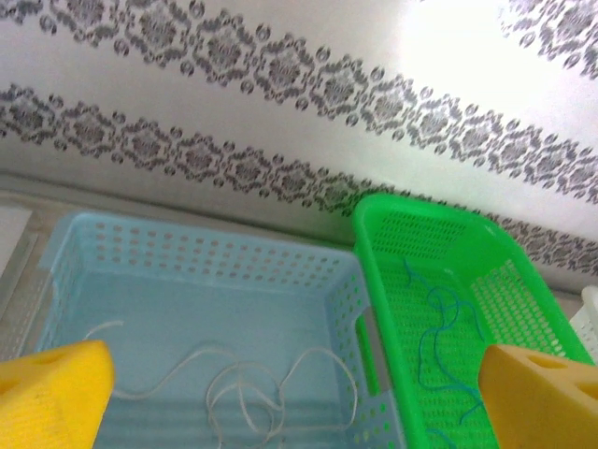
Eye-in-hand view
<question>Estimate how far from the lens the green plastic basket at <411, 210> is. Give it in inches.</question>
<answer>Roughly 18.9 inches from the viewpoint.</answer>
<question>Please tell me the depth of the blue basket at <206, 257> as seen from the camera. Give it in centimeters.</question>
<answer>37.8 centimeters or so.</answer>
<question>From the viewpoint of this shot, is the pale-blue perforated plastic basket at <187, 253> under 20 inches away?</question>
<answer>yes</answer>
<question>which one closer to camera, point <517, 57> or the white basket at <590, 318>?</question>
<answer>It looks like point <517, 57> is nearer.</answer>
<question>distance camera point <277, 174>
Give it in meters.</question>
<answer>Looks like 0.456 meters.</answer>
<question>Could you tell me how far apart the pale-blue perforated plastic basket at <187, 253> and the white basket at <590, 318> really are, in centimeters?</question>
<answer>Around 49.3 centimeters.</answer>
